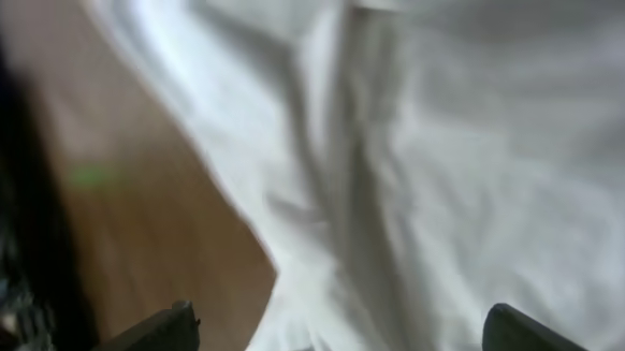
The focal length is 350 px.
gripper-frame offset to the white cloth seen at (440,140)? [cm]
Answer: right by 4.3 centimeters, up by 2.9 centimeters, forward by 7.4 centimeters
